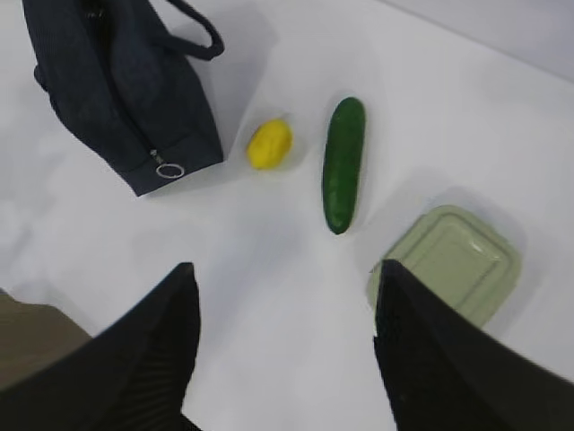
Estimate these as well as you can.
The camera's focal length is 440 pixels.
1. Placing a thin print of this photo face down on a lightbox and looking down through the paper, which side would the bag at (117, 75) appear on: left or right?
right
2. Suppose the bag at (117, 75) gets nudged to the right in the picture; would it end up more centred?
yes
